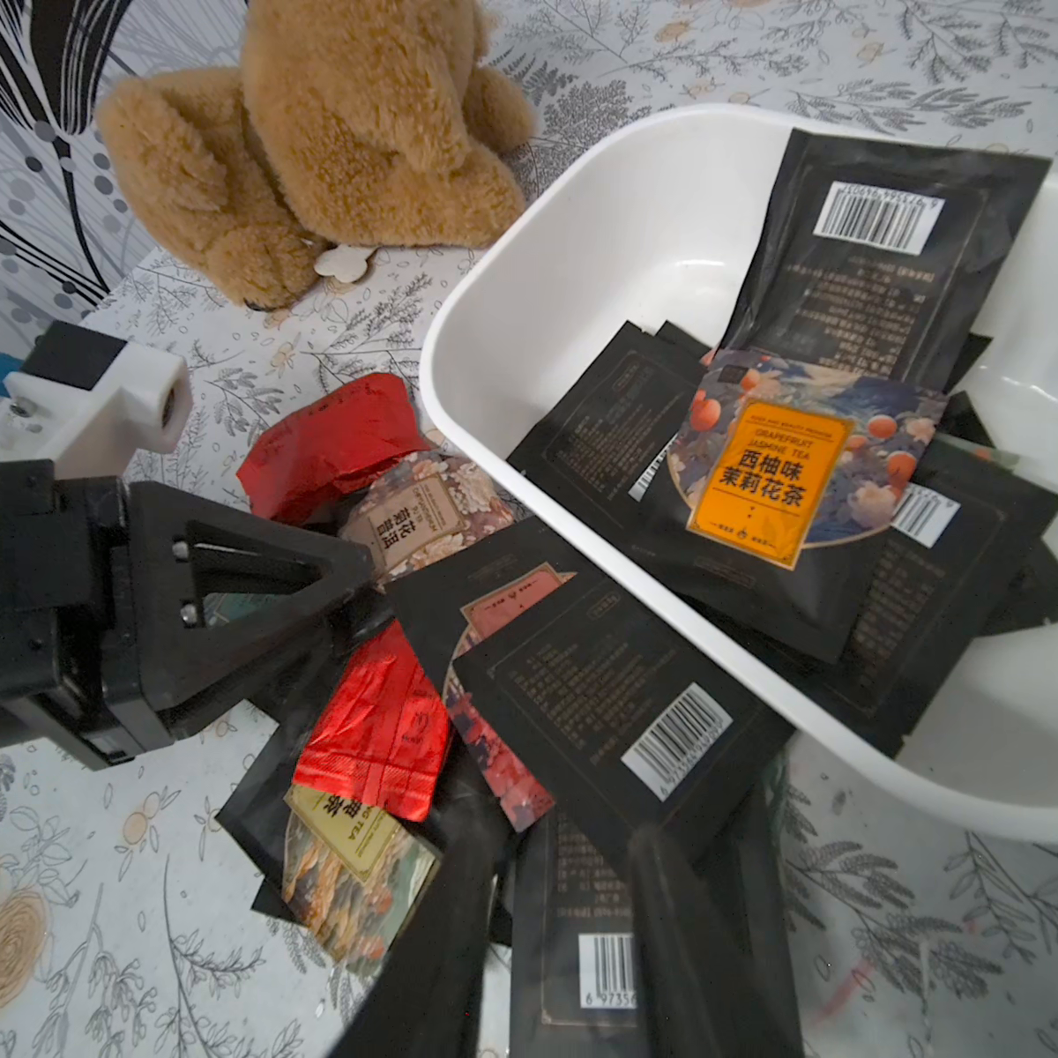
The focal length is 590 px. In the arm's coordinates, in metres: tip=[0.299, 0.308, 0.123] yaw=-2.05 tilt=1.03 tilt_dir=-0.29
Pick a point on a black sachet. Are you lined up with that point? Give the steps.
Black sachet: at (586, 971)
Going straight down, the gripper lands at: (663, 888)
Error right in the image ≈ -0.020 m
Error up in the image ≈ -0.020 m
Image right, in the arm's axes = (cos(yaw), sin(yaw)) = (cos(-2.05), sin(-2.05)) = (-0.461, -0.887)
Image up, in the arm's axes = (-sin(yaw), cos(yaw)) = (0.887, -0.461)
Move = error right · image right + error up · image up = -0.020 · (-0.461, -0.887) + (-0.020) · (0.887, -0.461) = (-0.009, 0.027) m
New position = tip + move = (0.299, 0.308) + (-0.009, 0.027) = (0.290, 0.335) m
Distance to move = √((-0.009)² + 0.027²) = 0.028 m
Lined up (within 0.02 m)? 0.028 ≥ 0.02, so no
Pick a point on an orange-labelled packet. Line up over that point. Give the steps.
Orange-labelled packet: at (764, 486)
Going straight down, the gripper lands at: (663, 888)
Error right in the image ≈ 0.048 m
Error up in the image ≈ 0.106 m
Image right, in the arm's axes = (cos(yaw), sin(yaw)) = (cos(-2.05), sin(-2.05)) = (-0.461, -0.887)
Image up, in the arm's axes = (-sin(yaw), cos(yaw)) = (0.887, -0.461)
Move = error right · image right + error up · image up = 0.048 · (-0.461, -0.887) + 0.106 · (0.887, -0.461) = (0.072, -0.091) m
New position = tip + move = (0.299, 0.308) + (0.072, -0.091) = (0.371, 0.217) m
Distance to move = √(0.072² + (-0.091)²) = 0.116 m
Lined up before moving (within 0.02 m)? 0.116 ≥ 0.02, so no
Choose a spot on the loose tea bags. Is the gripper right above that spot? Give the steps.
Loose tea bags: at (619, 715)
Going straight down, the gripper lands at: (663, 888)
Error right in the image ≈ -0.005 m
Error up in the image ≈ 0.042 m
Image right, in the arm's axes = (cos(yaw), sin(yaw)) = (cos(-2.05), sin(-2.05)) = (-0.461, -0.887)
Image up, in the arm's axes = (-sin(yaw), cos(yaw)) = (0.887, -0.461)
Move = error right · image right + error up · image up = -0.005 · (-0.461, -0.887) + 0.042 · (0.887, -0.461) = (0.040, -0.015) m
New position = tip + move = (0.299, 0.308) + (0.040, -0.015) = (0.339, 0.293) m
Distance to move = √(0.040² + (-0.015)²) = 0.043 m
Lined up (within 0.02 m)? 0.043 ≥ 0.02, so no
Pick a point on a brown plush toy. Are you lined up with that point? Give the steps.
Brown plush toy: at (326, 137)
Going straight down, the gripper lands at: (663, 888)
Error right in the image ≈ -0.134 m
Error up in the image ≈ 0.308 m
Image right, in the arm's axes = (cos(yaw), sin(yaw)) = (cos(-2.05), sin(-2.05)) = (-0.461, -0.887)
Image up, in the arm's axes = (-sin(yaw), cos(yaw)) = (0.887, -0.461)
Move = error right · image right + error up · image up = -0.134 · (-0.461, -0.887) + 0.308 · (0.887, -0.461) = (0.335, -0.023) m
New position = tip + move = (0.299, 0.308) + (0.335, -0.023) = (0.634, 0.285) m
Distance to move = √(0.335² + (-0.023)²) = 0.336 m
Lined up (within 0.02 m)? 0.336 ≥ 0.02, so no
